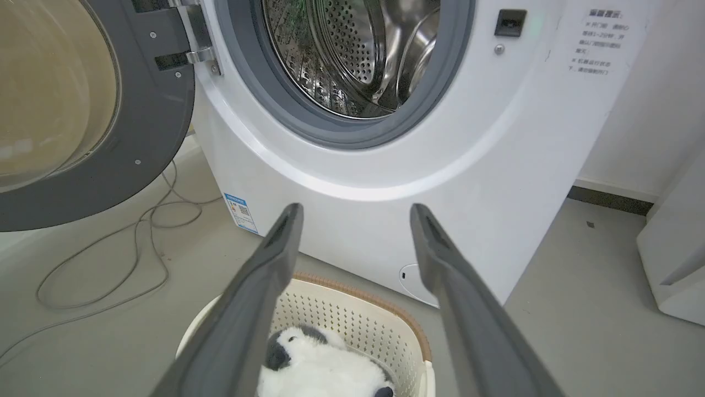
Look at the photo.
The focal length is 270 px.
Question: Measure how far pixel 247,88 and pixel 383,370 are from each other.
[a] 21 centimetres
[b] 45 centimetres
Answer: b

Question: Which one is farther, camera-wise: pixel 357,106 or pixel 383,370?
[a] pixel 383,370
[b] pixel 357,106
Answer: b

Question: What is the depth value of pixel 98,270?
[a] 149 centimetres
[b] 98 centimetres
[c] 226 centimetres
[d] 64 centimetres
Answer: d

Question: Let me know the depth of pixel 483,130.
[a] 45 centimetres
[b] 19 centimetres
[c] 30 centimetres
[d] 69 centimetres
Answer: c

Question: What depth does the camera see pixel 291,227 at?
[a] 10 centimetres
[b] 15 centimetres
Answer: a

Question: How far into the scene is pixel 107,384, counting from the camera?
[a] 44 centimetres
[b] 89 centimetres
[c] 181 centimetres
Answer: a

